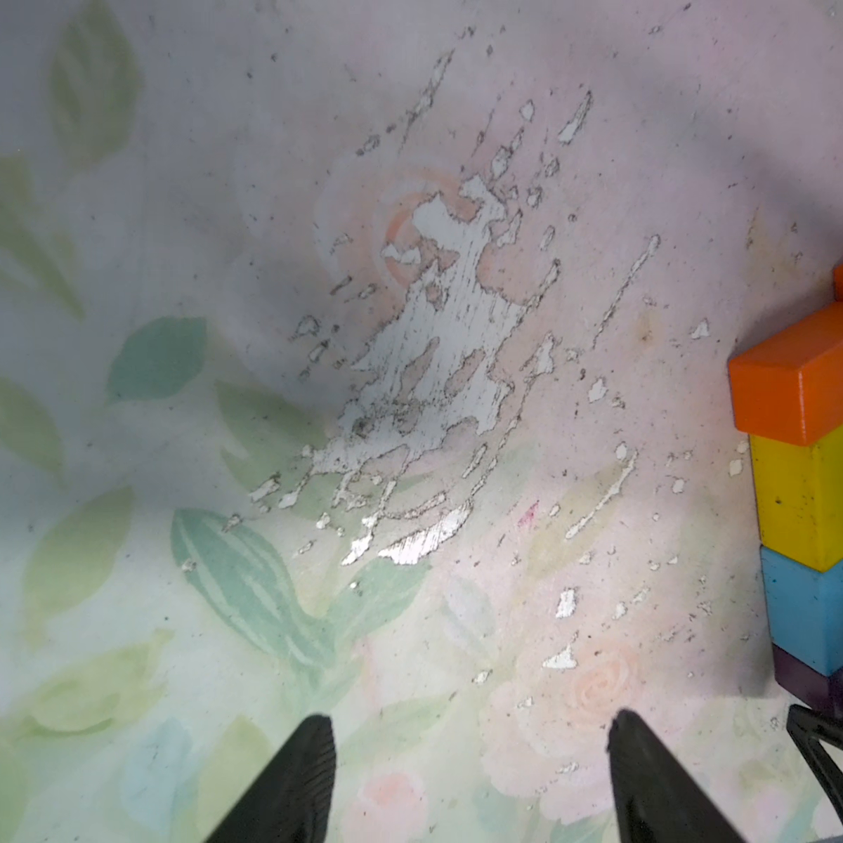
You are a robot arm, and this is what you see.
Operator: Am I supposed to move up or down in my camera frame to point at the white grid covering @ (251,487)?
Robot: I can't find the white grid covering in this picture.
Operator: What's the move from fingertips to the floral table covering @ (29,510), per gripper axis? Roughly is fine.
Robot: Left: 4 inches, up: 1 inch, forward: 1 inch
